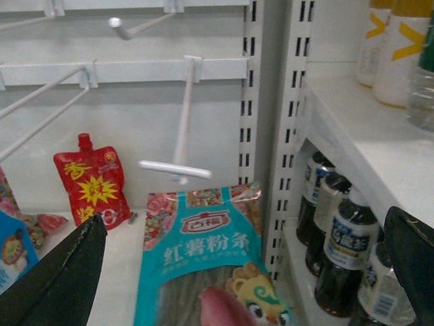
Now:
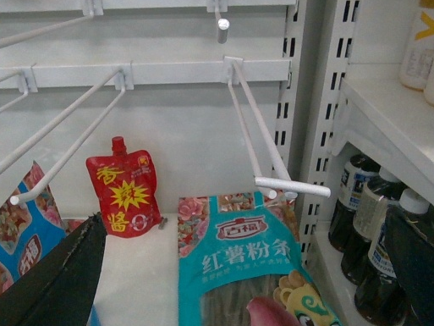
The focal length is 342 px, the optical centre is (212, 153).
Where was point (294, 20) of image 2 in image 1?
[253, 20]
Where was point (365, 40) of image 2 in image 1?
[322, 39]
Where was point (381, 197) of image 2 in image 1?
[336, 192]
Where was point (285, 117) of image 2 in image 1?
[249, 114]
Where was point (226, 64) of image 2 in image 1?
[186, 63]
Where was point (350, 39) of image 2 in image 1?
[308, 38]
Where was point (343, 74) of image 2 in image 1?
[302, 72]
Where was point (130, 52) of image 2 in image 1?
[94, 51]
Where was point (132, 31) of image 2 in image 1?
[94, 31]
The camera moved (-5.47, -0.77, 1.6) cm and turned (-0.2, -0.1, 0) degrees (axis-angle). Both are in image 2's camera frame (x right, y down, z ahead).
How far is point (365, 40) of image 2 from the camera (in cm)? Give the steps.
Match in image 1: (322, 39)
Lens distortion: small
Corrected for the turn = (322, 39) rotated by (0.2, 0.1, 0) degrees = (323, 38)
Parallax in x = 323 − 365 = -42 px
Pixels from centre = 323 − 212 = 111 px
Depth = (focal length × move right − pixels from centre × move ahead) / parallax = (342 × (-5.47) − 111 × 1.6) / (-42) = (-1870.74 − 177.6) / (-42) = -2048.34 / (-42) = 48.8 cm
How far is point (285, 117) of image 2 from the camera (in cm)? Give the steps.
Match in image 1: (249, 114)
Lens distortion: small
Corrected for the turn = (249, 114) rotated by (0.2, 0.1, 0) degrees = (250, 113)
Parallax in x = 250 − 285 = -35 px
Pixels from centre = 250 − 212 = 38 px
Depth = (focal length × move right − pixels from centre × move ahead) / parallax = (342 × (-5.47) − 38 × 1.6) / (-35) = (-1870.74 − 60.8) / (-35) = -1931.54 / (-35) = 55.2 cm
